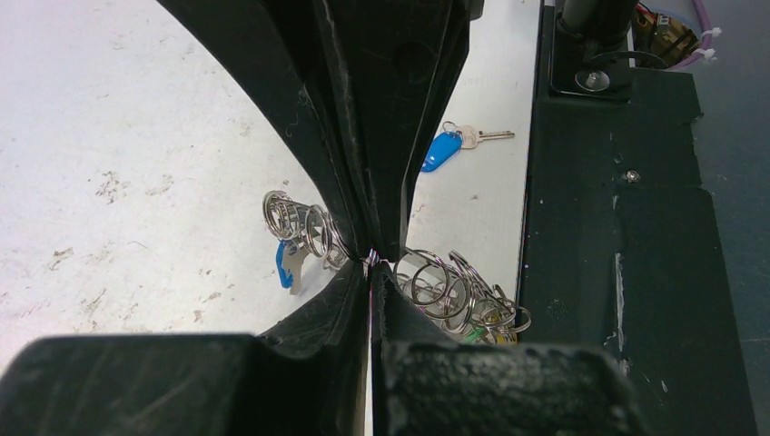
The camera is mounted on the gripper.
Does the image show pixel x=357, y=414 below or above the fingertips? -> below
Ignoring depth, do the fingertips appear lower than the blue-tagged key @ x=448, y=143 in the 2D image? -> yes
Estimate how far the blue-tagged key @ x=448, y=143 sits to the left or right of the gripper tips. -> right by 0.059 m
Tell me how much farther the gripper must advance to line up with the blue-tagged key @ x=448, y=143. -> 0.185 m
